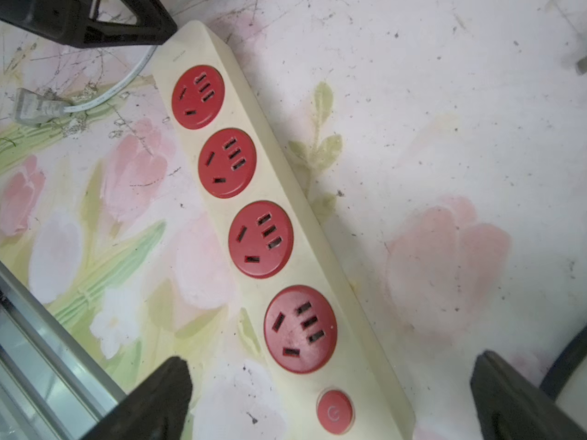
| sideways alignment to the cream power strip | Right: 0.9 centimetres. |
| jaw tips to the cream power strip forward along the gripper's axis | 1.9 centimetres. |
